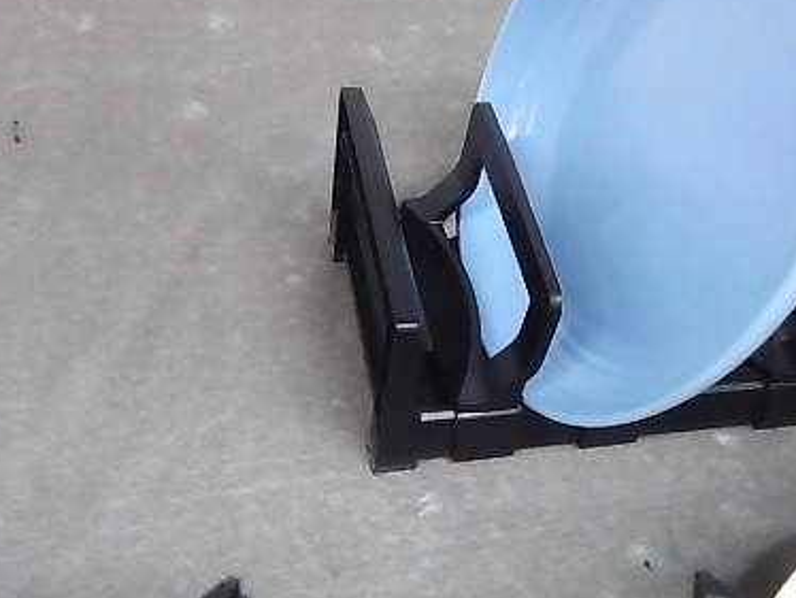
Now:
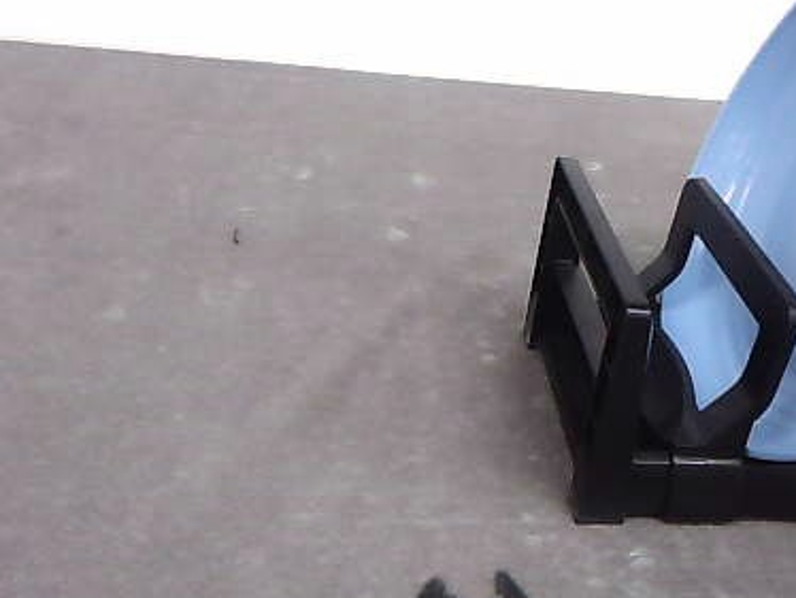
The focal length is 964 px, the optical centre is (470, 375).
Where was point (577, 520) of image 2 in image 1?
[375, 470]
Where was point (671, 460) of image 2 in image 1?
[455, 415]
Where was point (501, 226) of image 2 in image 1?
[306, 86]
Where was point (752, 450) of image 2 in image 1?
[527, 400]
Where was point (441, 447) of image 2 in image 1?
[248, 400]
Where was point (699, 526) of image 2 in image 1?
[483, 461]
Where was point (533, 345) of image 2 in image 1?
[337, 259]
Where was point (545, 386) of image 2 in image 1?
[350, 309]
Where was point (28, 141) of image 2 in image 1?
out of view
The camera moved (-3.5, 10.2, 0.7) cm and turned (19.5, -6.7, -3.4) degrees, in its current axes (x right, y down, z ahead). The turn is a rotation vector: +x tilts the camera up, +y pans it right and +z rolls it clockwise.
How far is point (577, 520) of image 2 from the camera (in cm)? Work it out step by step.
Match in image 1: (375, 470)
Lens distortion: small
Corrected for the turn = (375, 470) rotated by (-19.5, 6.7, 3.4) degrees = (469, 823)
Disparity in y = 823 - 520 = 303 px
Pixels from centre = 823 - 375 = 448 px
Depth = (focal length · move down - pixels from centre · move ahead) / disparity = (964 · 10.2 - 448 · 0.7) / 303 = (9832.8 - 313.6) / 303 = 9519.2 / 303 = 31.4 cm
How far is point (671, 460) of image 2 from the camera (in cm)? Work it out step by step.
Match in image 1: (455, 415)
Lens distortion: small
Corrected for the turn = (455, 415) rotated by (-19.5, 6.7, 3.4) degrees = (559, 766)
Disparity in y = 766 - 460 = 306 px
Pixels from centre = 766 - 375 = 391 px
Depth = (focal length · move down - pixels from centre · move ahead) / disparity = (964 · 10.2 - 391 · 0.7) / 306 = (9832.8 - 273.7) / 306 = 9559.1 / 306 = 31.2 cm
